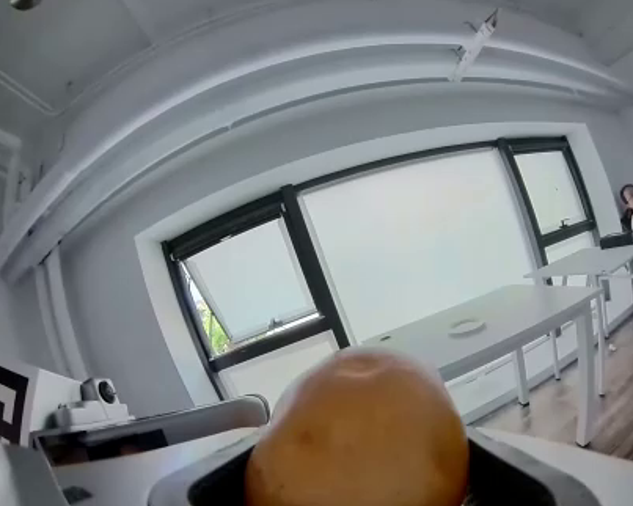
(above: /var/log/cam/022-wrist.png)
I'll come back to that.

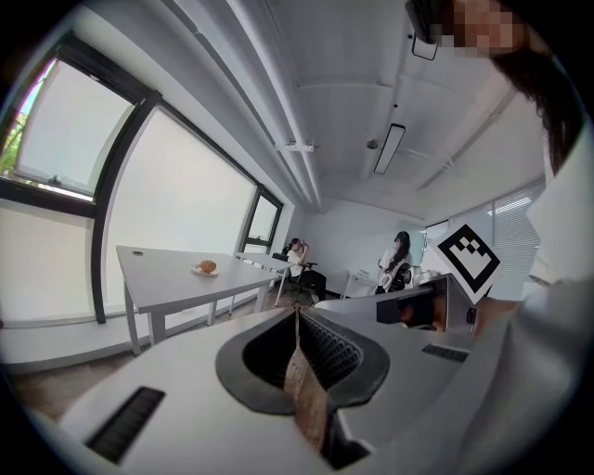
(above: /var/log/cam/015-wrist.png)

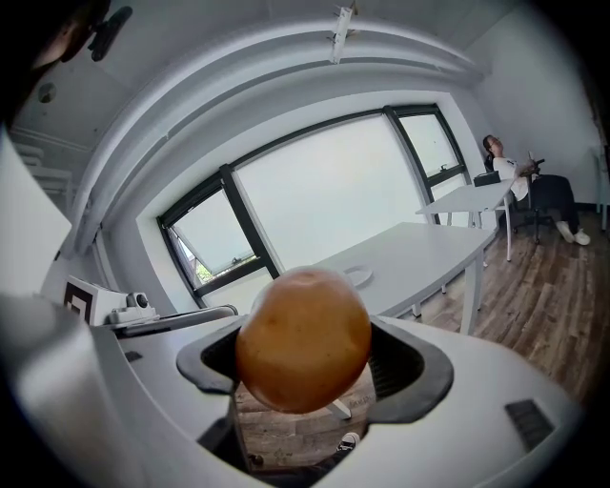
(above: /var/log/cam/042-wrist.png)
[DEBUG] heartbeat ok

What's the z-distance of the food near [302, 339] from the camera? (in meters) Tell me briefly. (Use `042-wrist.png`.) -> It's 0.06 meters away.
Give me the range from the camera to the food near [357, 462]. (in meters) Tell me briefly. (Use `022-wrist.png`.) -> It's roughly 0.05 meters from the lens.
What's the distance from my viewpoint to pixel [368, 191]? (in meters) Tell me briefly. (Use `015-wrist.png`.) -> Approximately 3.36 meters.
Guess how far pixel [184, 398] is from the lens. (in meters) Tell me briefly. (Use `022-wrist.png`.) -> Looks like 1.12 meters.
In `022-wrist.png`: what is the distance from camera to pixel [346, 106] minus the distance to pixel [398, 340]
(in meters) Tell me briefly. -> Pixel [346, 106] sits 0.40 meters further back.
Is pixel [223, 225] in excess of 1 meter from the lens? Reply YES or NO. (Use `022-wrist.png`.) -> YES
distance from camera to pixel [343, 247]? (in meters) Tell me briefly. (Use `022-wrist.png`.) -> The depth is 1.53 meters.
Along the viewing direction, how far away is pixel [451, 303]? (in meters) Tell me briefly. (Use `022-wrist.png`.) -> I'd estimate 1.42 meters.
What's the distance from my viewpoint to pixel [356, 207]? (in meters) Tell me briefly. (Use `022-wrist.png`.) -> Looks like 1.56 meters.
